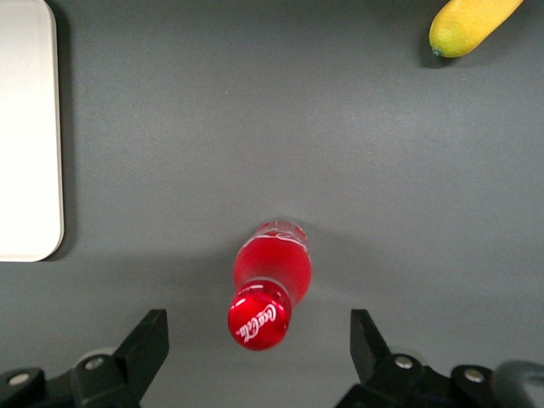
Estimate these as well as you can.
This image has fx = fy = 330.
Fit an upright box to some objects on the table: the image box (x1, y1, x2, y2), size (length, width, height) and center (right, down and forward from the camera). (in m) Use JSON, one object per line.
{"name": "red coca-cola bottle", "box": [228, 221, 311, 350], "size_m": [0.044, 0.038, 0.189], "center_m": [0.002, 0.036, 0.230]}

